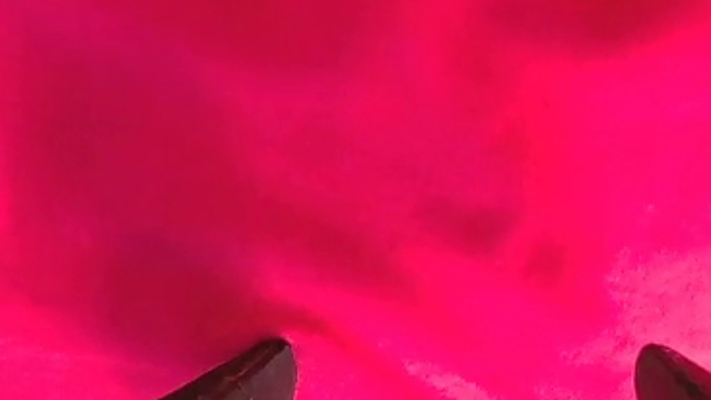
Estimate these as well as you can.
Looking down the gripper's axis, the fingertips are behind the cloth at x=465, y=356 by 1.0 centimeters.
